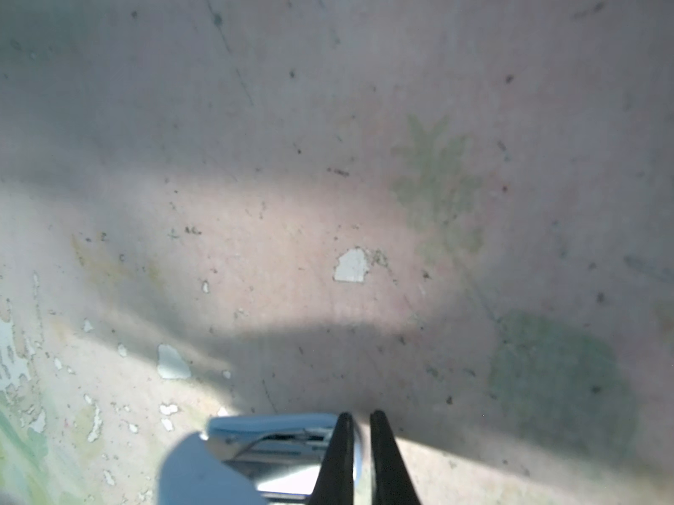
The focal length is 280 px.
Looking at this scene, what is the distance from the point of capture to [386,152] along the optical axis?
0.243ft

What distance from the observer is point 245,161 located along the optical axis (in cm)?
9.1

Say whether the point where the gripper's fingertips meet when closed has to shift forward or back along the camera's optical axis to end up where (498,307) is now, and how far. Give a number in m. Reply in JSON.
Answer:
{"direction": "back", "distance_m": 0.020}

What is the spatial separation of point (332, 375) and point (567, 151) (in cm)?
8.9

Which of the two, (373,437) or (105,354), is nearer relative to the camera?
(373,437)

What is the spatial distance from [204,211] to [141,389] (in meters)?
0.102

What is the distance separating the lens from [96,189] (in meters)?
0.122

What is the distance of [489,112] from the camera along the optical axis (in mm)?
63

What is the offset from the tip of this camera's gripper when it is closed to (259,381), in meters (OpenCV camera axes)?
(-0.037, -0.006, 0.021)

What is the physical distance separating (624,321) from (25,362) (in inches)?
11.48

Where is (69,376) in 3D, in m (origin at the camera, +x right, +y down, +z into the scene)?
(-0.151, 0.066, 0.172)

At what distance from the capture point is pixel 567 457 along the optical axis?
73 millimetres

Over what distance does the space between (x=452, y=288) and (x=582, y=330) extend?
32 mm

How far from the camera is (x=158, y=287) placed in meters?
0.122

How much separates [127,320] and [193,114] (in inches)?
3.75

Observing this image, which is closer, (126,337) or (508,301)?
(508,301)

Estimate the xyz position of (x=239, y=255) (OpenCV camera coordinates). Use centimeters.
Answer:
(-3.3, 0.1, 10.2)

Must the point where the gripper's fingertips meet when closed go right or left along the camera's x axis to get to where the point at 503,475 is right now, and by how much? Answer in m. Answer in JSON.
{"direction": "right", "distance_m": 0.045}

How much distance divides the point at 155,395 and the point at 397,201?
0.147 metres

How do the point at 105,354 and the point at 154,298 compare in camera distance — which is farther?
the point at 105,354

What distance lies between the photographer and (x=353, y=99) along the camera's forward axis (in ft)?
0.244

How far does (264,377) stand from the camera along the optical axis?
0.112 meters

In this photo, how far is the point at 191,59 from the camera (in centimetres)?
9.0

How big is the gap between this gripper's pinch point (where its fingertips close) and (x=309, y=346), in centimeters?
2.9

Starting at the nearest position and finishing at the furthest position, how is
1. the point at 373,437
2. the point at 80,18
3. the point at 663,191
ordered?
the point at 663,191
the point at 373,437
the point at 80,18

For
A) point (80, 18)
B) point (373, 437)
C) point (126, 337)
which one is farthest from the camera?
point (126, 337)

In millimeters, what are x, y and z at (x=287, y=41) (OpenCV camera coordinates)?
(-13, -51, 78)
